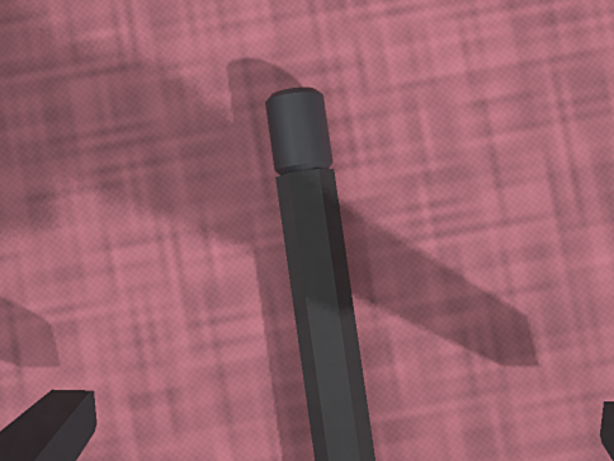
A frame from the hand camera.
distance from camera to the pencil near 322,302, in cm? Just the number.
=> 9.6
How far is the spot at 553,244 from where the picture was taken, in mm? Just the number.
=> 103
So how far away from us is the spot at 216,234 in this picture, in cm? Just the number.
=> 10.5
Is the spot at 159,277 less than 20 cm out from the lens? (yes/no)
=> yes
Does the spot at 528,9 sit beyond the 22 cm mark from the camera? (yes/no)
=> no
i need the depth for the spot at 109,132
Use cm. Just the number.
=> 10.6
